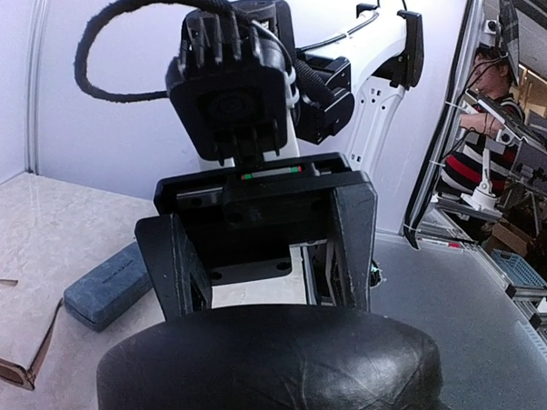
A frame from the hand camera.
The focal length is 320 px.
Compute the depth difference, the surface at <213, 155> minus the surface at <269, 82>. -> 0.028 m
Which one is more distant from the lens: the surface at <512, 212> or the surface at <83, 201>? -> the surface at <512, 212>
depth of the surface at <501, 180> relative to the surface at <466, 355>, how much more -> 0.796 m
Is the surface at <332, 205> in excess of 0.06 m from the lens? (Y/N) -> Y
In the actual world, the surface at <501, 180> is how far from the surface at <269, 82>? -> 1.522 m
